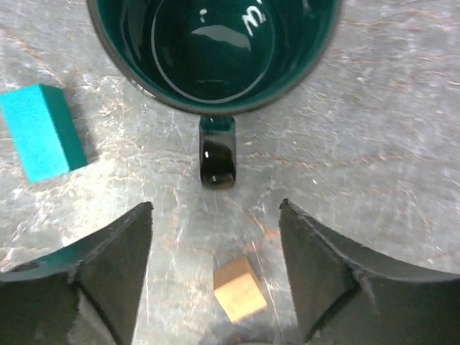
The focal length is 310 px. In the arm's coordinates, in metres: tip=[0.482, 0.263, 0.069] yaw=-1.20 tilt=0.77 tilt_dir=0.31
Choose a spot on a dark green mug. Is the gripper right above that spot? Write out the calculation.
Dark green mug: at (215, 55)
Where the gripper would land: (212, 189)
Gap right in the picture ≈ 0.003 m
Gap up in the picture ≈ 0.084 m
Picture right, in the arm's axes = (cos(yaw), sin(yaw)) = (cos(-1.20), sin(-1.20)) = (0.362, -0.932)
Picture up, in the arm's axes = (-sin(yaw), cos(yaw)) = (0.932, 0.362)
Move = gap right × picture right + gap up × picture up = 0.003 × (0.362, -0.932) + 0.084 × (0.932, 0.362) = (0.079, 0.028) m
New position = tip + move = (0.482, 0.263) + (0.079, 0.028) = (0.561, 0.291) m
Length of the move = √(0.079² + 0.028²) = 0.084 m
Lined up (within 0.02 m)? 0.084 ≥ 0.02, so no
